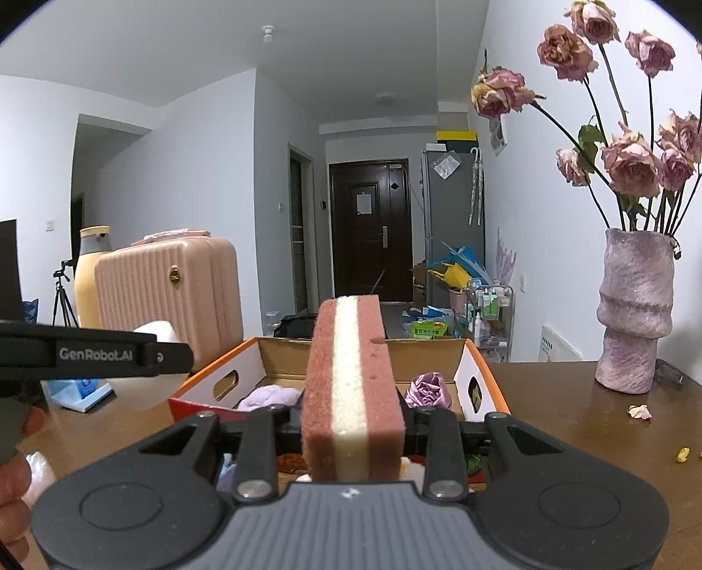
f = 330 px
Query: the depth at the squashy sponge @ (352,385)? (Unit: cm)
Result: 10 centimetres
Query: Need to know the nearer one: pixel (386,40) or pixel (437,70).
Result: pixel (386,40)
Query: Is it more than 100 centimetres from the camera to pixel (205,66)? True or false?
Result: true
Query: what is distance of pixel (599,315) to the camera
(Unit: cm)
Result: 40 centimetres
Query: what depth is pixel (556,296) at
(Unit: cm)
Result: 117 centimetres
Query: what is distance of pixel (122,129) to the camera
(Unit: cm)
Result: 244 centimetres
Query: Between the squashy sponge @ (352,385) and pixel (556,296), how far is it? (Unit: cm)
Result: 137 centimetres
Query: Give the depth of pixel (331,369) relative to the camera. (Unit: cm)
Result: 11 centimetres
